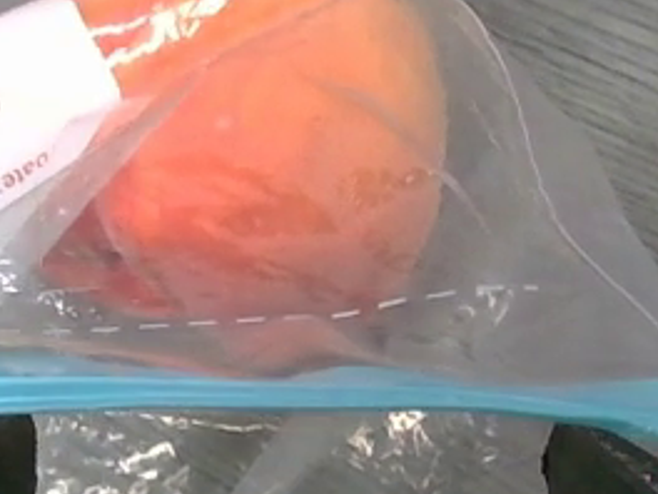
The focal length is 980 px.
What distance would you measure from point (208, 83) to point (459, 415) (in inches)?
3.48

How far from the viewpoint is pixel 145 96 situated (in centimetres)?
13.9

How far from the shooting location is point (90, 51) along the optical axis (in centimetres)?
13.9

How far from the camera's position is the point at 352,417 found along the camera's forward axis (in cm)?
19.7

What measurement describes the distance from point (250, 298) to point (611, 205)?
0.290ft

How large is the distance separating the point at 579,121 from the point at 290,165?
8.3 centimetres

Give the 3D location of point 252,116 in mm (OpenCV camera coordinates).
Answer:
(-11, -19, 142)

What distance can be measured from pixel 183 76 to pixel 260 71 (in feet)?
0.037

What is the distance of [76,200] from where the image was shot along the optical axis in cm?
13.5

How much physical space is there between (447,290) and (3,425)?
0.297 feet

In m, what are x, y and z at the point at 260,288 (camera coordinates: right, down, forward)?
(-0.010, 0.006, 0.143)

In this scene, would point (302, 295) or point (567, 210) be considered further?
point (567, 210)

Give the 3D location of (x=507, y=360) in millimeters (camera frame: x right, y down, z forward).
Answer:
(34, 22, 187)

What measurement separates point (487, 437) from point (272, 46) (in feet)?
0.296

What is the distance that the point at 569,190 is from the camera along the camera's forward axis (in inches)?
7.82

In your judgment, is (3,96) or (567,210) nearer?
(3,96)

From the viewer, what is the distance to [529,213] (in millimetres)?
198

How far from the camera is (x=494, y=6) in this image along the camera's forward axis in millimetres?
212

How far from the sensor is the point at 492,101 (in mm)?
204

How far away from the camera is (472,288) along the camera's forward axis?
192mm
